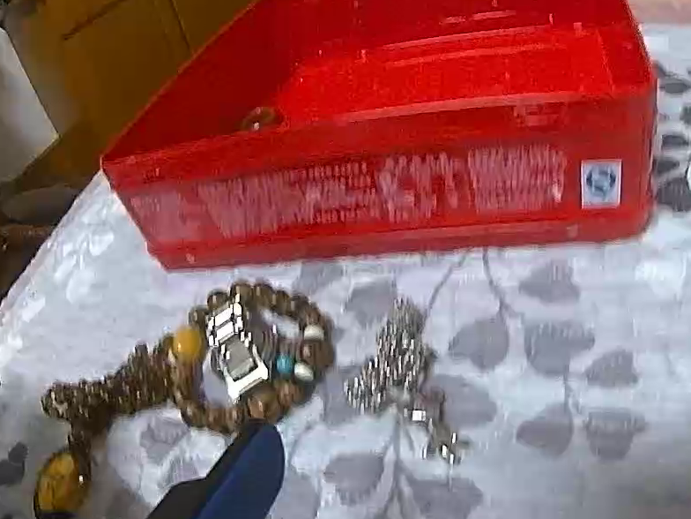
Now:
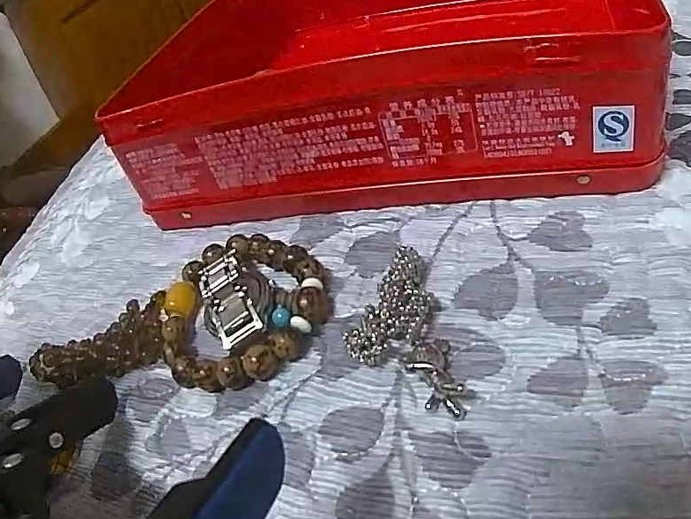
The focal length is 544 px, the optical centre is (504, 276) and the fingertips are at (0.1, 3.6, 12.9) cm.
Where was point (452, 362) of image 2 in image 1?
[447, 410]
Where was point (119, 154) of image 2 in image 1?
[124, 198]
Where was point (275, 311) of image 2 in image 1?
[279, 358]
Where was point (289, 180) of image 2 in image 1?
[290, 228]
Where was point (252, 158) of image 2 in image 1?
[254, 207]
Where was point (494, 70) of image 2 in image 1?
[486, 129]
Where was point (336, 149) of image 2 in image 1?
[334, 200]
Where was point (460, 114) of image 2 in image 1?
[453, 170]
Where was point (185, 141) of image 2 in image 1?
[188, 189]
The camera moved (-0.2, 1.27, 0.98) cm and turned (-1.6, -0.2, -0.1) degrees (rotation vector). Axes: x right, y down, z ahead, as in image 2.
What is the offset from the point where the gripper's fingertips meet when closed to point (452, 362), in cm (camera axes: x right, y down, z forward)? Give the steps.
Same point in image 1: (447, 410)
Lens distortion: too large to triangulate
Depth by eye ≈ 16.7 cm
Right of the camera = (x − centre x) × depth ÷ focal length = (452 − 504) × 16.7 ÷ 544 = -1.6 cm
Down from the camera = (y − centre y) × depth ÷ focal length = (362 − 276) × 16.7 ÷ 544 = 2.6 cm
Offset = (right, down, depth) − fingertips = (-1.6, 2.6, 16.7) − (0.1, 3.6, 12.9) = (-1.7, -1.0, 3.8) cm
If I closed now, would that point be between the fingertips? no
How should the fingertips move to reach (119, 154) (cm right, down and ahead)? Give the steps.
Same point in image 1: (124, 198)
Lens distortion: too large to triangulate
Depth by eye ≈ 19.4 cm
Right of the camera ≈ -17.3 cm
Down from the camera ≈ -5.4 cm
Offset = (right, down, depth) − fingertips = (-17.3, -5.4, 19.4) − (0.1, 3.6, 12.9) = (-17.4, -9.0, 6.5) cm
If I closed now, would that point be between the fingertips? no
